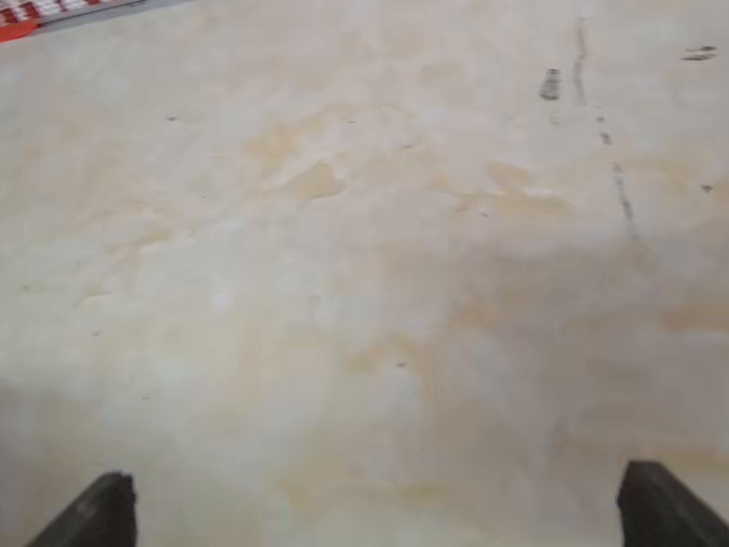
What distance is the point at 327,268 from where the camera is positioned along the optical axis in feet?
0.977

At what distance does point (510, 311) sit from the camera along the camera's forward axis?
25.6 cm

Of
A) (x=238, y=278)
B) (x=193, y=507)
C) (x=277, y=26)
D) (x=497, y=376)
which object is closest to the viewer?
(x=497, y=376)

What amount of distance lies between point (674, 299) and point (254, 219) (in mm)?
221

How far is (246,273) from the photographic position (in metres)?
0.315

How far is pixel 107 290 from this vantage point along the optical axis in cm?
34.4

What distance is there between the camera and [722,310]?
0.227m

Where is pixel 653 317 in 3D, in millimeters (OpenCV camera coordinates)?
(121, 16, 234)

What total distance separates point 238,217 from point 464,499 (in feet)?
0.633

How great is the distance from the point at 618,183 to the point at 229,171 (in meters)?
0.229

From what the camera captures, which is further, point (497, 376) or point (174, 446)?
point (174, 446)

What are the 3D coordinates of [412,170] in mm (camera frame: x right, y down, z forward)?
(28, -55, 308)

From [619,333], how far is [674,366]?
2.2 cm

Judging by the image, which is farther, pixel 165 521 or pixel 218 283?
pixel 218 283

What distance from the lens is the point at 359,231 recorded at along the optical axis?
0.302 meters

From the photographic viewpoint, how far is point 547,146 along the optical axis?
0.286 meters

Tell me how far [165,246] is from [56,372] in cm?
8.7

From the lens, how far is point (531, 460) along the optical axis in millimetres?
228

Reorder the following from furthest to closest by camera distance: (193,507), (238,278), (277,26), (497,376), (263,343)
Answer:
(277,26) → (238,278) → (263,343) → (193,507) → (497,376)

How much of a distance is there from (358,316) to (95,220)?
208 mm

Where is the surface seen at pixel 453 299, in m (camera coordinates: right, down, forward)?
(0.043, 0.010, 0.267)

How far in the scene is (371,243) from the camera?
0.296 m

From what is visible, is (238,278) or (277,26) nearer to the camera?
(238,278)
